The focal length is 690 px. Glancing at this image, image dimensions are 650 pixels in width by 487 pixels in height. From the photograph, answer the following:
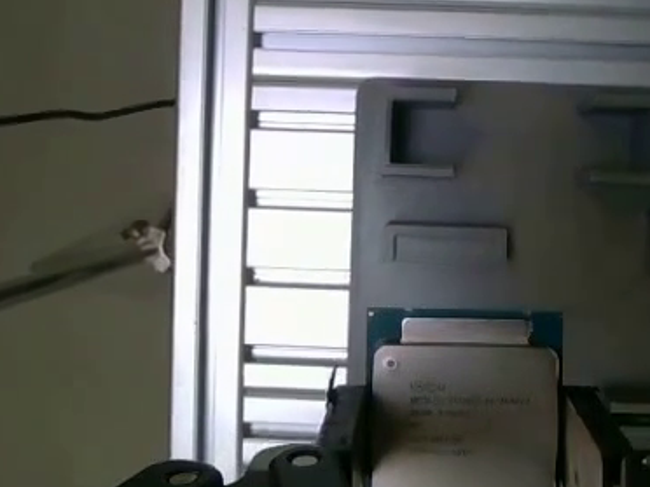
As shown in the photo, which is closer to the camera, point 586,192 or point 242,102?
point 586,192

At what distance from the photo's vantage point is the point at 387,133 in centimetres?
29.7

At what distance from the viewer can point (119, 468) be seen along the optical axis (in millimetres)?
1273

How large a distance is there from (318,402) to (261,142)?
0.135 meters

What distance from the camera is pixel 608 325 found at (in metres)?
0.328

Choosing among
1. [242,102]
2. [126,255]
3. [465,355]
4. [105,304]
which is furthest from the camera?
[105,304]

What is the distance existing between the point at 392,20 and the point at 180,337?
0.630 feet

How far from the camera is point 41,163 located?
123.5cm

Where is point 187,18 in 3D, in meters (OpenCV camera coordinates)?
(-0.068, -0.112, 0.347)

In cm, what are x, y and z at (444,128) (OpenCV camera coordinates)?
(5.8, -5.6, 33.0)

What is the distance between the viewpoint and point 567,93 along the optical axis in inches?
12.62

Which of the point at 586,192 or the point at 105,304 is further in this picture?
the point at 105,304

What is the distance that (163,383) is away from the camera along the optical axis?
4.089ft

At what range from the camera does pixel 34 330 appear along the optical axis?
1268 millimetres

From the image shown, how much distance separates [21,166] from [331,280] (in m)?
1.039

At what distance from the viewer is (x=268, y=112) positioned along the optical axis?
349 millimetres

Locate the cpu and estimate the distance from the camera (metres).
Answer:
[465,425], 0.156 metres

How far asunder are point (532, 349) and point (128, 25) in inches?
46.17
